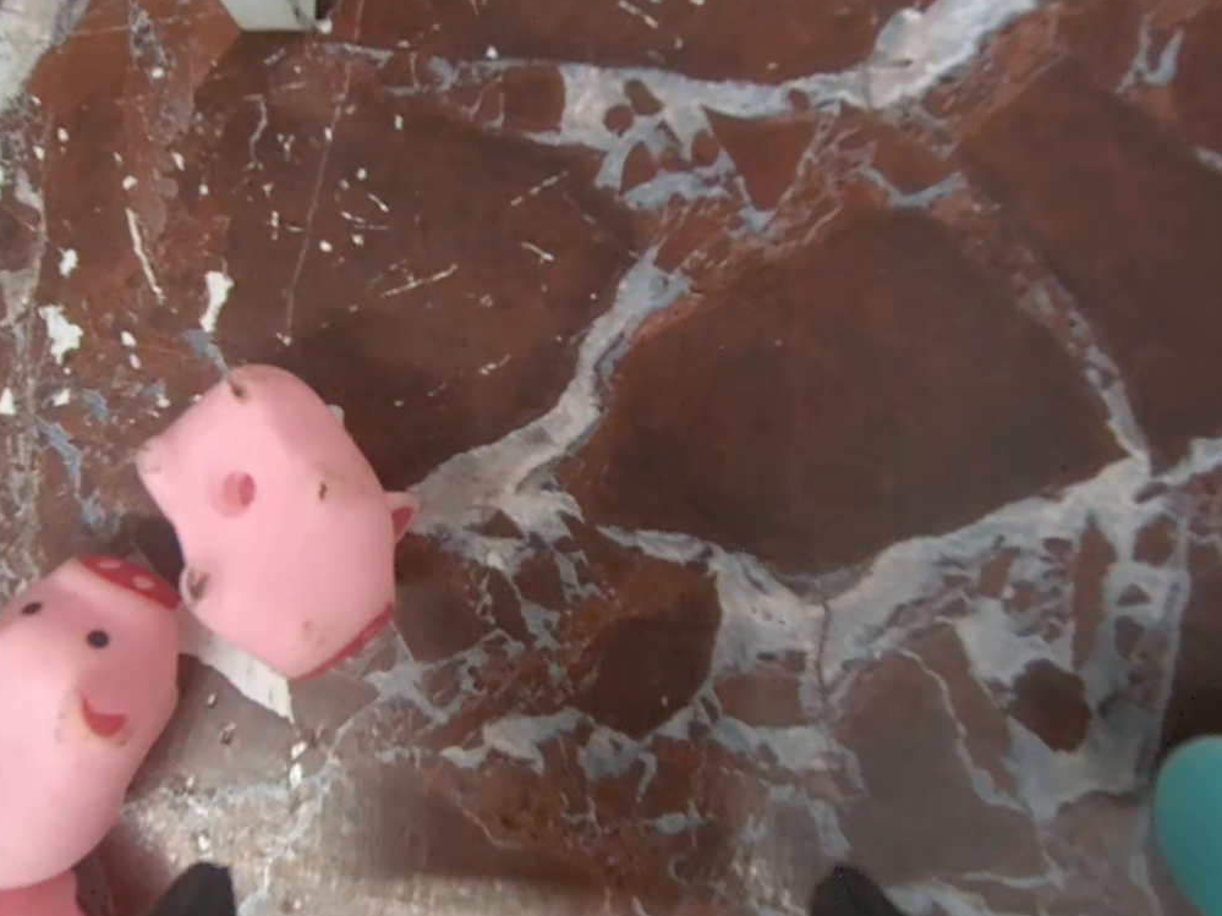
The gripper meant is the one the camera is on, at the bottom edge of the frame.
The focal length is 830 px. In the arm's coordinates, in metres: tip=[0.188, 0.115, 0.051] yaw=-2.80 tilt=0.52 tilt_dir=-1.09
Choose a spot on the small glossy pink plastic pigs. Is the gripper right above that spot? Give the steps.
Small glossy pink plastic pigs: pixel (53, 708)
Going straight down, the gripper lands at: (524, 760)
Gap right in the picture ≈ -0.068 m
Gap up in the picture ≈ 0.014 m
Picture right, in the arm's axes = (cos(yaw), sin(yaw)) = (cos(-2.80), sin(-2.80)) = (-0.942, -0.335)
Picture up, in the arm's axes = (-sin(yaw), cos(yaw)) = (0.335, -0.942)
Move = gap right × picture right + gap up × picture up = -0.068 × (-0.942, -0.335) + 0.014 × (0.335, -0.942) = (0.069, 0.010) m
Goal = tip + move = (0.188, 0.115) + (0.069, 0.010) = (0.257, 0.125) m
Length of the move = √(0.069² + 0.010²) = 0.070 m
Lined up (within 0.02 m)? 0.070 ≥ 0.02, so no
